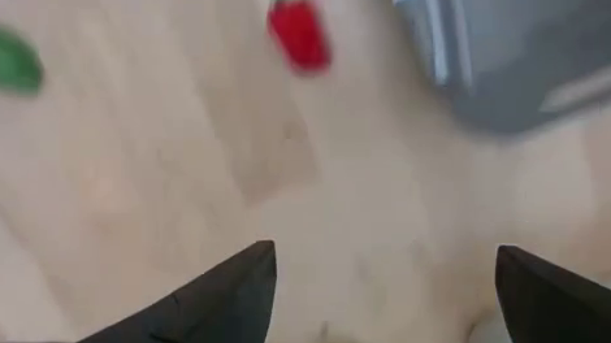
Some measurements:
The 3D distance between the spot at (142, 114) and the spot at (143, 298) comes to 11.3 centimetres.
The 3D distance between the spot at (76, 100) and the spot at (248, 144) comes to 9.6 centimetres.
The 3D distance between the spot at (514, 52) and the spot at (397, 315) comes to 16.2 centimetres.
The spot at (142, 114) has a depth from the camera of 24.1 centimetres.
The z-distance from the camera to the spot at (39, 59) is 24.1 centimetres.
The spot at (397, 315) is at a depth of 25.0 centimetres.
Weighing the spot at (514, 52) against the spot at (76, 100) for camera distance, the nearer is the spot at (514, 52).
In this image, the depth of the spot at (248, 144) is roughly 23.6 centimetres.
